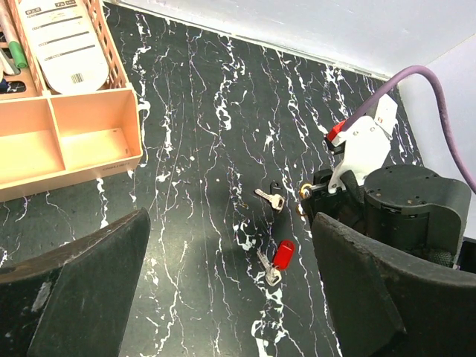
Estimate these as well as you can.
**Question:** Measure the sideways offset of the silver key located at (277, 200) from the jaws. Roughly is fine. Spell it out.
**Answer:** Three inches right

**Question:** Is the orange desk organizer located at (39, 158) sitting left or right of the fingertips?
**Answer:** Left

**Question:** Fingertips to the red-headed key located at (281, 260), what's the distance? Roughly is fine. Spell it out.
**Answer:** Twelve inches

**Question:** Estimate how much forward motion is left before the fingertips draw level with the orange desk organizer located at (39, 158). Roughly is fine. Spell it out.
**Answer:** Six inches

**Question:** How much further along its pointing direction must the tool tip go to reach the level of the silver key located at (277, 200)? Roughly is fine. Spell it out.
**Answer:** Eight inches

